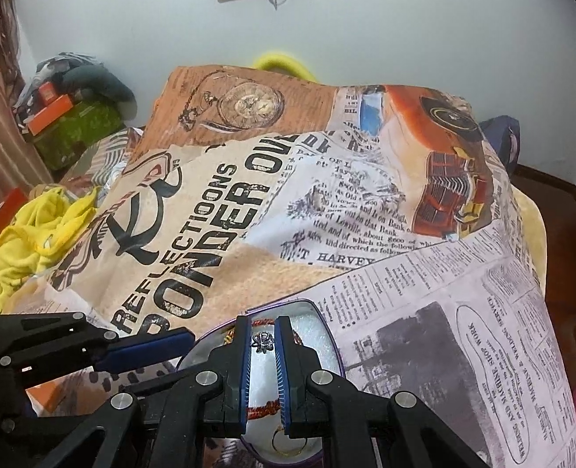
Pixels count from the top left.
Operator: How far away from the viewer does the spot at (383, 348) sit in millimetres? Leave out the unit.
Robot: 161
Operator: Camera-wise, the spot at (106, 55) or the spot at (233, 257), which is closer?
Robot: spot at (233, 257)
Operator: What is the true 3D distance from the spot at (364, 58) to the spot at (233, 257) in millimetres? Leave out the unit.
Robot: 1243
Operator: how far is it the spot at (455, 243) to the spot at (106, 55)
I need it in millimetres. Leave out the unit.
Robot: 1834
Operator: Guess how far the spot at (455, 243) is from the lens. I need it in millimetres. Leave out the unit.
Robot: 229
